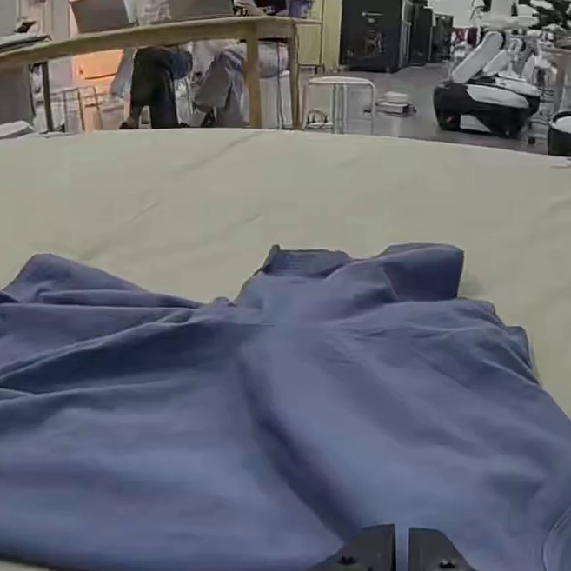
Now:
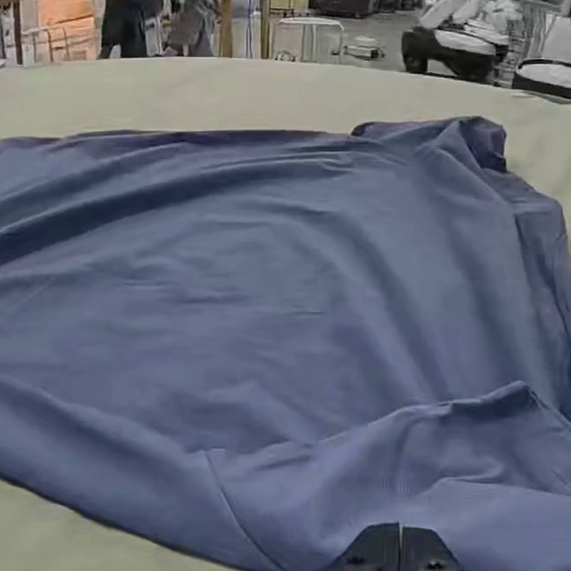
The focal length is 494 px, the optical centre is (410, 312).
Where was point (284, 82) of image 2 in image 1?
[307, 164]
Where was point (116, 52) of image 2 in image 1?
[143, 115]
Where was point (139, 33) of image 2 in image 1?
[168, 94]
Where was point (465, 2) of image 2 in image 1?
[495, 54]
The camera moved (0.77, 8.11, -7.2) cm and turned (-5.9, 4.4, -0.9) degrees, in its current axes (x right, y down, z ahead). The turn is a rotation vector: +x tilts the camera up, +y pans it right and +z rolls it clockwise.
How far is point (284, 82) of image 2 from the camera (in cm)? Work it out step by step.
Same point in image 1: (307, 164)
Lens distortion: too large to triangulate
Estimated depth: about 78.1 cm
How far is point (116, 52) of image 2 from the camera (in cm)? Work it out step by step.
Same point in image 1: (143, 115)
Lens distortion: too large to triangulate
Estimated depth: about 213.9 cm
